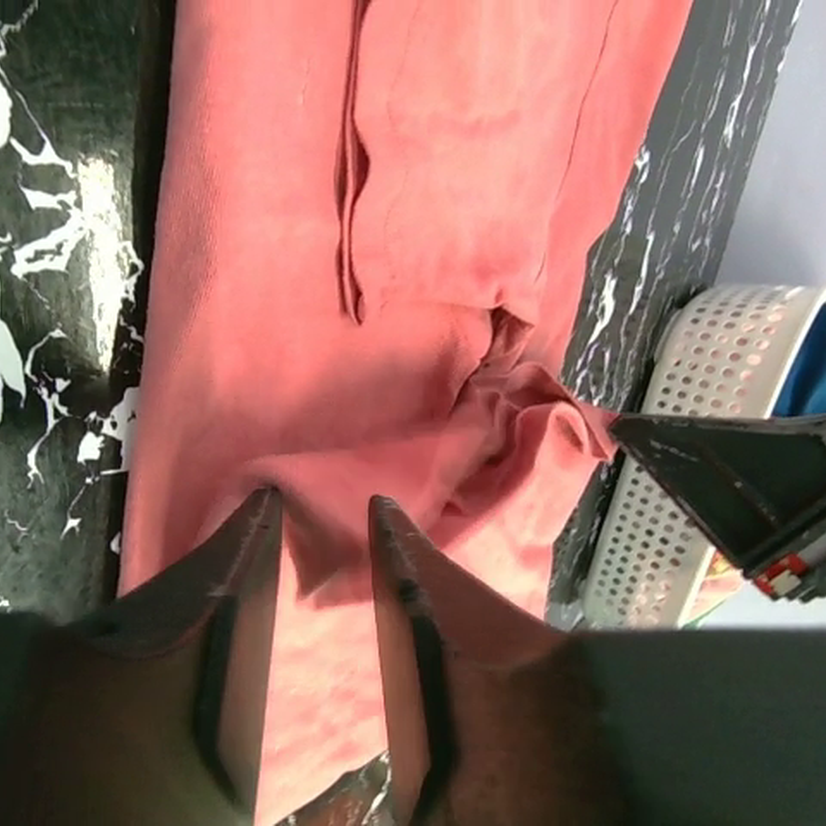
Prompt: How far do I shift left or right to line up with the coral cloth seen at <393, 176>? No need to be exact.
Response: 2 cm right.

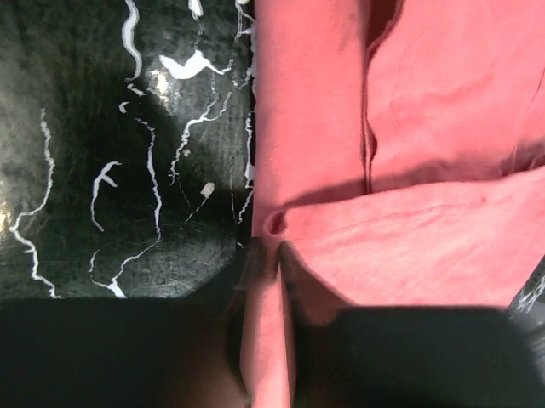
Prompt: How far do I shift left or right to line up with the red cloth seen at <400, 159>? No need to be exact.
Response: 7 cm right.

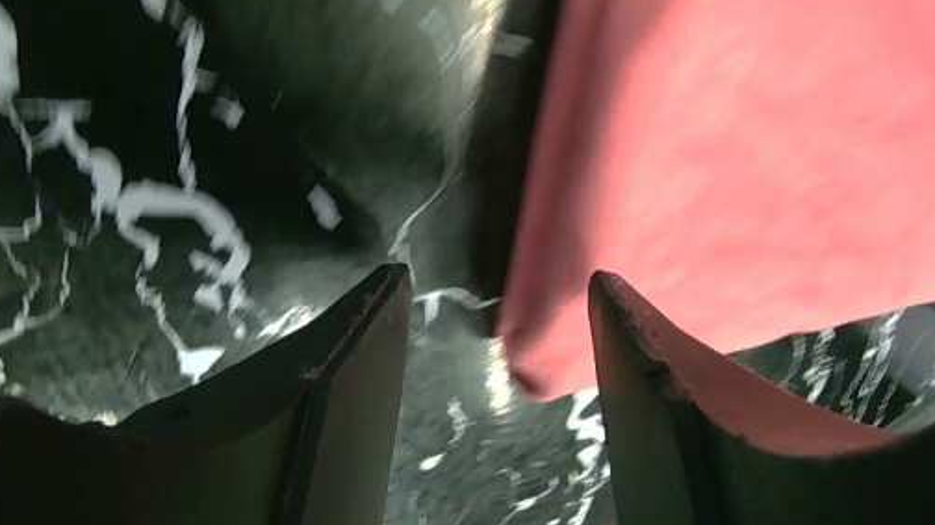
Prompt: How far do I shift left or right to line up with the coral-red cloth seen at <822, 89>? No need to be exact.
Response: 8 cm right.

